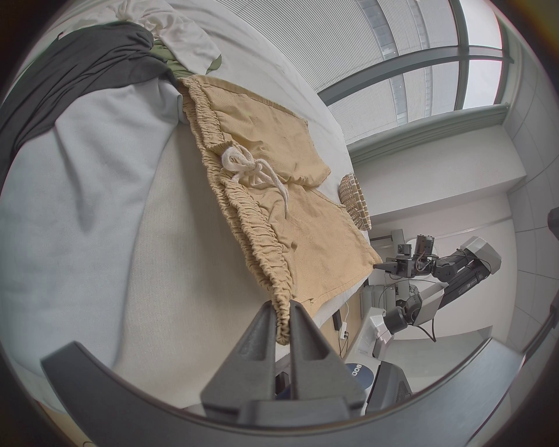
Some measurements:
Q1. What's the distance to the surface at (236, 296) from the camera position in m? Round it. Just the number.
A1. 0.18

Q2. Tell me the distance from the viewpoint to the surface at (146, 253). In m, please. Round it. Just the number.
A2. 0.12

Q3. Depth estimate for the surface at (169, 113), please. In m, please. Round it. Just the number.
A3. 0.14

